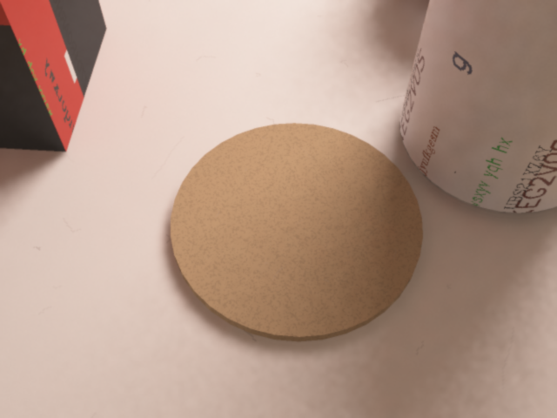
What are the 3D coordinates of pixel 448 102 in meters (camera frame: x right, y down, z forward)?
(0.053, -0.033, 0.191)

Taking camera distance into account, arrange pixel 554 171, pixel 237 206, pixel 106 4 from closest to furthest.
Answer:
pixel 554 171 → pixel 237 206 → pixel 106 4

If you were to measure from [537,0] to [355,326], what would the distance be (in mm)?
104

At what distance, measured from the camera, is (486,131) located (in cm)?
18.6

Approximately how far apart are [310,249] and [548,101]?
8.5 cm

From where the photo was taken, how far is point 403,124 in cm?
22.8

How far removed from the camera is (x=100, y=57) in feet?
0.86

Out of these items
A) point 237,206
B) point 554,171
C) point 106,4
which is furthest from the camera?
point 106,4

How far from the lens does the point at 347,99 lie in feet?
0.81

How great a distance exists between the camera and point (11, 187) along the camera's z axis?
222 millimetres

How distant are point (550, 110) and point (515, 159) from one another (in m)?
0.02

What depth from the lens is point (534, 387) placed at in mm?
183

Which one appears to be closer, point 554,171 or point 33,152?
point 554,171

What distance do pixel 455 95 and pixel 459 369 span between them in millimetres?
84

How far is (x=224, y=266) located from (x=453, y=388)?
0.265 feet

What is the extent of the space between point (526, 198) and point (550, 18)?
0.07m

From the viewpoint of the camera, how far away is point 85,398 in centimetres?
18.0

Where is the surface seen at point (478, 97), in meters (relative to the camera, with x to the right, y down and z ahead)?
(0.059, -0.033, 0.180)

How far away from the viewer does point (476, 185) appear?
0.21 meters

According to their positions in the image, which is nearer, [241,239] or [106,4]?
[241,239]

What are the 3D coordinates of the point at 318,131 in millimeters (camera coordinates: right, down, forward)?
(15, -30, 234)

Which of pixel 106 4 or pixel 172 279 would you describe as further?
pixel 106 4

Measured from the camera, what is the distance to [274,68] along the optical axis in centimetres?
25.8
